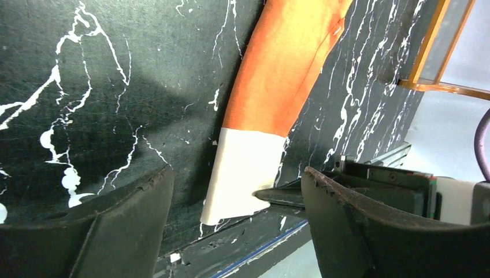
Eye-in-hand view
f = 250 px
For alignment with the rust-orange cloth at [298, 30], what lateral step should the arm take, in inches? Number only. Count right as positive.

+1.8

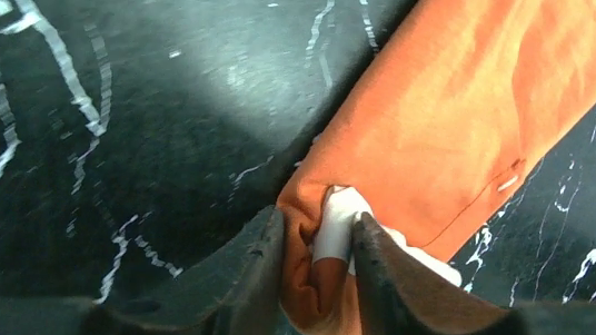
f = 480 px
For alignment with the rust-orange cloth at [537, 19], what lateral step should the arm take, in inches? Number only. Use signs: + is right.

+3.0

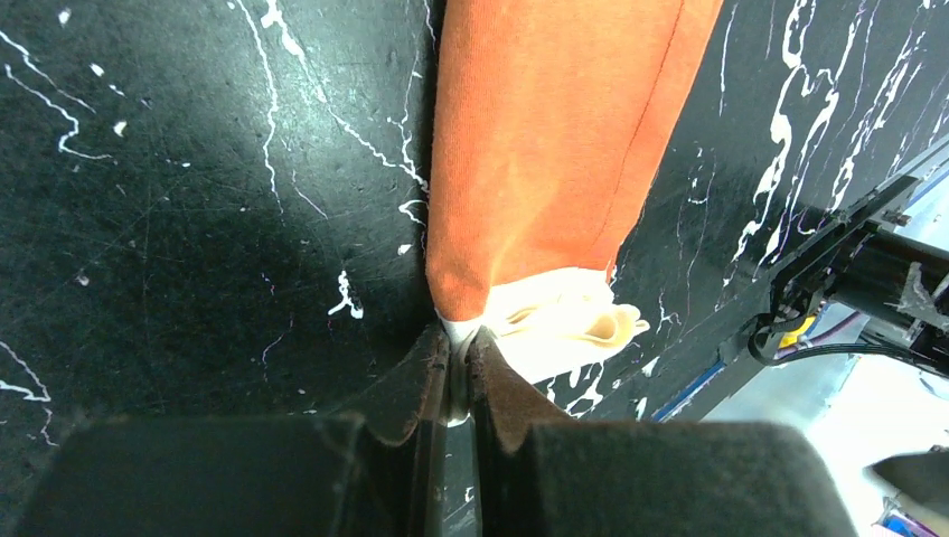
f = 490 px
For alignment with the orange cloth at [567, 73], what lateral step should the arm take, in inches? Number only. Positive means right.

+1.2

